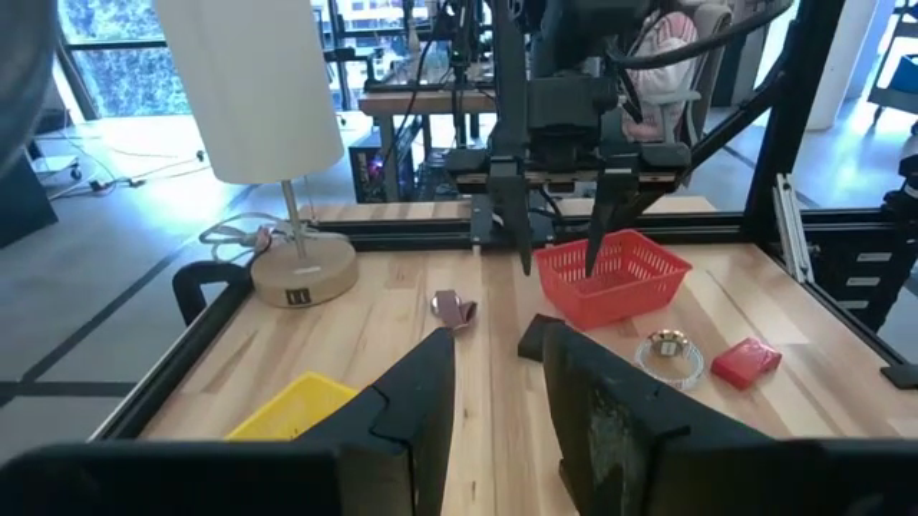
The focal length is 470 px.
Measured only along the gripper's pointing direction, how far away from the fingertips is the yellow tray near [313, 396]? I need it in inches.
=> About 9.5 inches.
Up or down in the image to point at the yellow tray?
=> The answer is down.
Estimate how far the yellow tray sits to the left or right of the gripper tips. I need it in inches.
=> I'd say 5.5 inches left.
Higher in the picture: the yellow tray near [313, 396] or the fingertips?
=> In the picture, the fingertips appear higher than the yellow tray near [313, 396].
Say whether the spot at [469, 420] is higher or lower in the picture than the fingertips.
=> In the picture, the spot at [469, 420] appears lower than the fingertips.
